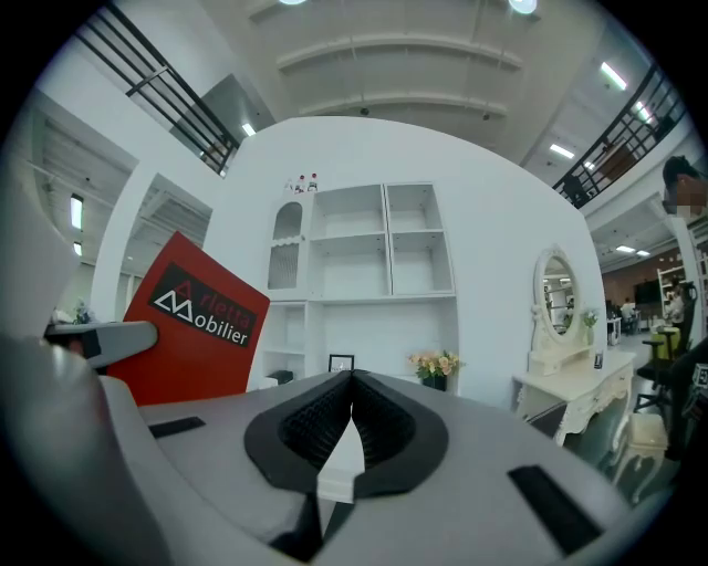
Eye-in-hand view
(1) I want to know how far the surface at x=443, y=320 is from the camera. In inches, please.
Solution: 33.2
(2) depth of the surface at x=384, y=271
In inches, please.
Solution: 39.7
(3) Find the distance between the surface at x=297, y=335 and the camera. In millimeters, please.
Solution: 1014
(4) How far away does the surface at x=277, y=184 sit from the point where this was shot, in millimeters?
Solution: 1331
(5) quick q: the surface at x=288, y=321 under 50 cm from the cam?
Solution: no
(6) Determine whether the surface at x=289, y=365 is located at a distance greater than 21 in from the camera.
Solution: yes
